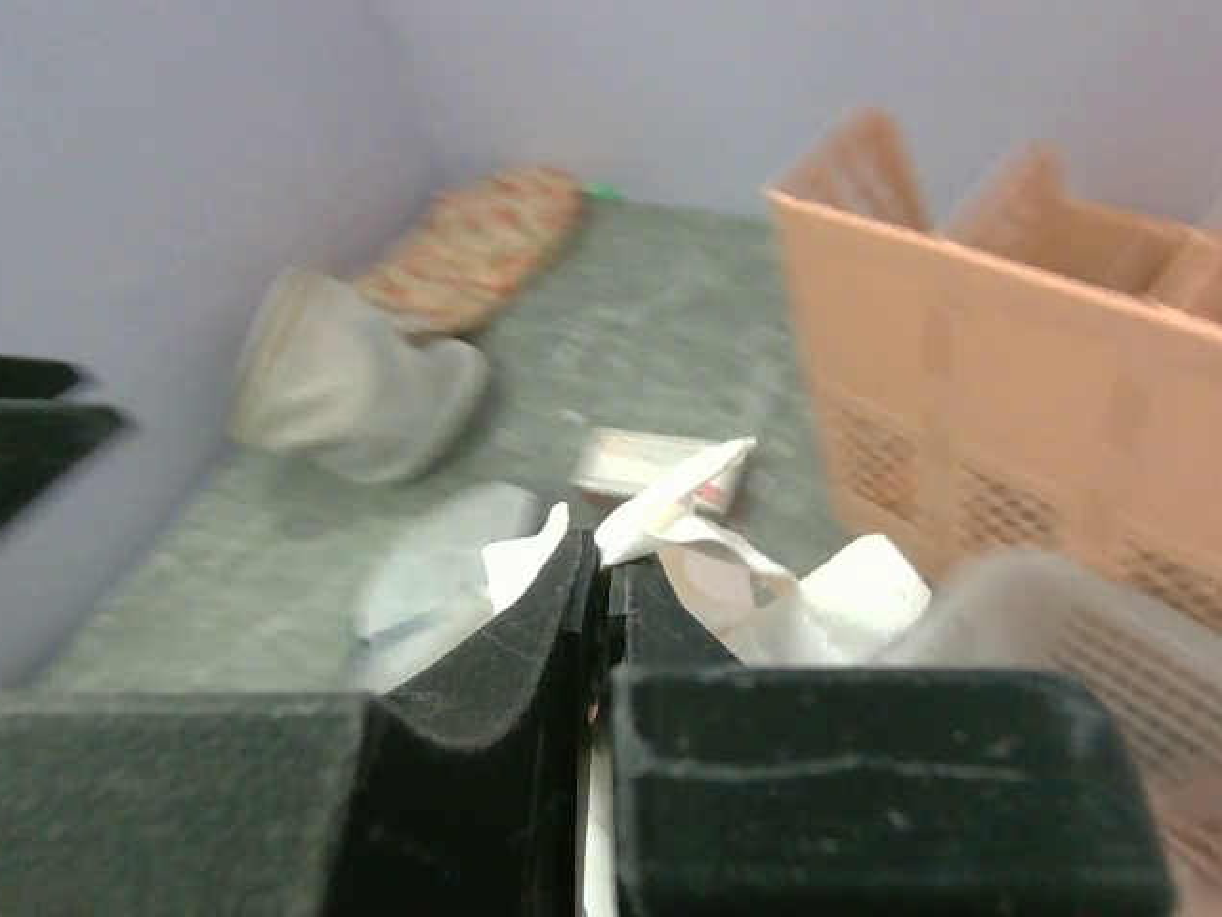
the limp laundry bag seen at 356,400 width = 6.9 in.
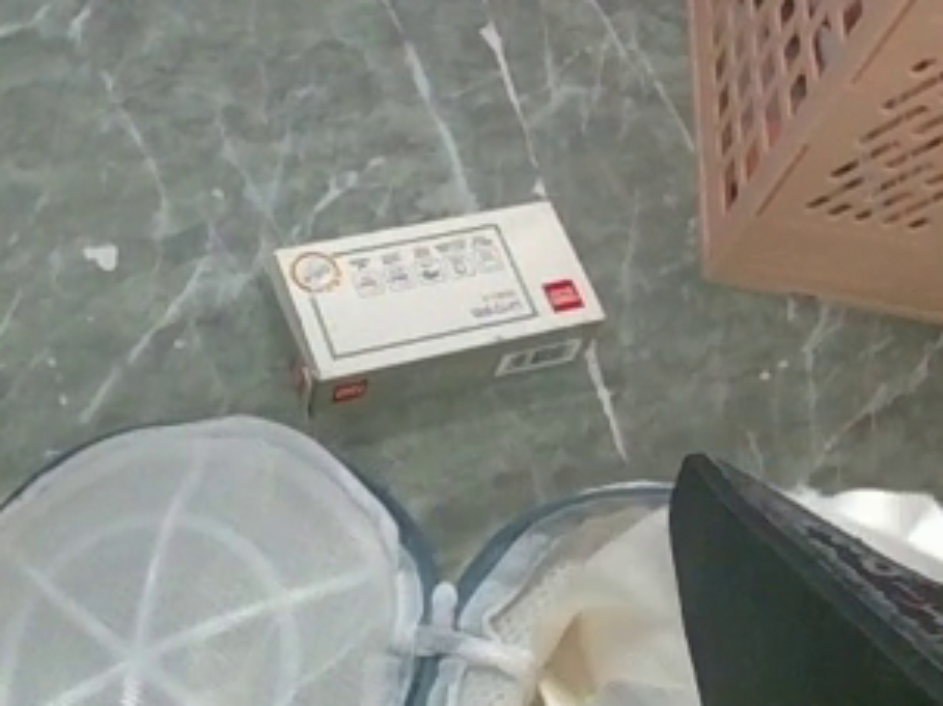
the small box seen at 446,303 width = 2.3 in.
